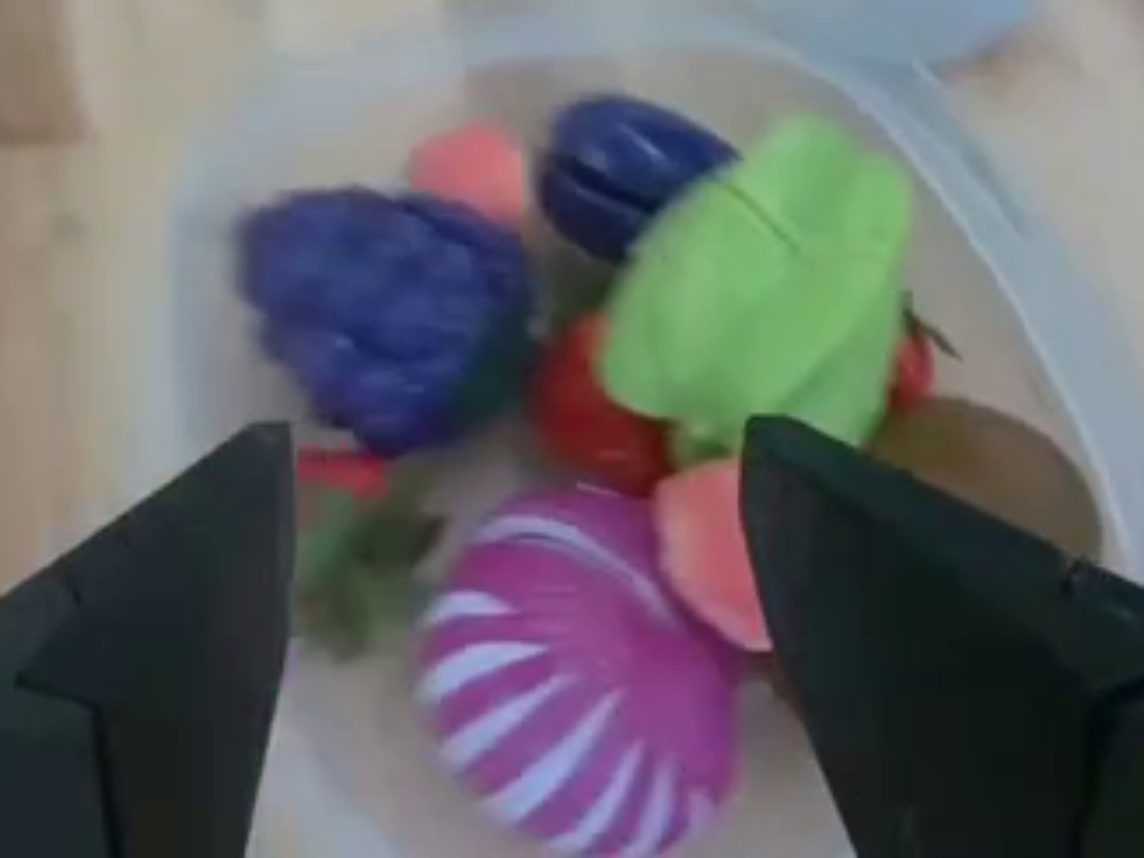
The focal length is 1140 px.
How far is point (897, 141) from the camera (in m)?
0.287
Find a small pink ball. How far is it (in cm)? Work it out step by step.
Position in the image: (467, 166)
Edge pixels: (420, 144), (528, 187)
Span in the image = sqrt((528 - 420)**2 + (187 - 144)**2) = 116 px
True span ~ 2.5 cm
Depth = focal length * true span / span in the image = 1140 * 2.5 / 116 = 24.6 cm
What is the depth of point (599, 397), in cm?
20.0
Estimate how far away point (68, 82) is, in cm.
27.7
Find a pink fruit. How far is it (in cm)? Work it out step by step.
Position in the image: (575, 684)
Edge pixels: (447, 759), (692, 616)
Span in the image = sqrt((692 - 447)**2 + (759 - 616)**2) = 284 px
True span ~ 4.2 cm
Depth = focal length * true span / span in the image = 1140 * 4.2 / 284 = 16.9 cm
